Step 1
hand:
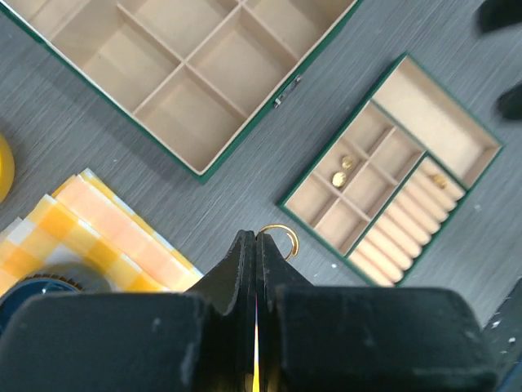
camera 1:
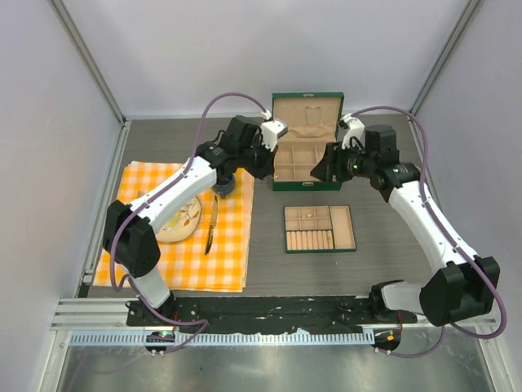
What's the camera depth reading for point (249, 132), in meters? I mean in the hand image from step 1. around 0.327 m
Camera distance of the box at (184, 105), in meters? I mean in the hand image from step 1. around 0.325 m
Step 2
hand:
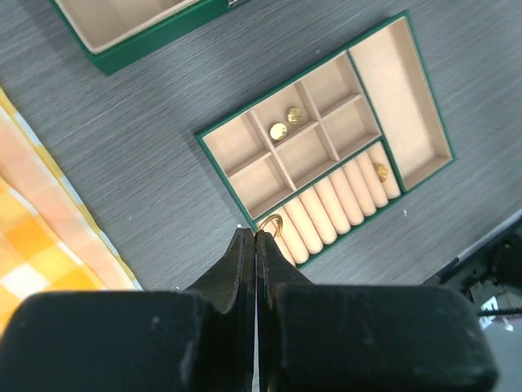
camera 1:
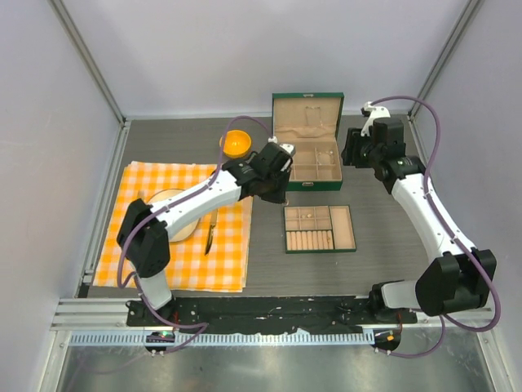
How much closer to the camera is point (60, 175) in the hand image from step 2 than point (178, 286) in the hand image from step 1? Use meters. 0.075 m
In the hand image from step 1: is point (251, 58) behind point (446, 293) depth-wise yes
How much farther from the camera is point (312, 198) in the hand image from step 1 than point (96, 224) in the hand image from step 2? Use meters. 0.078 m
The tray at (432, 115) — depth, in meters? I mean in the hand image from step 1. around 0.362 m
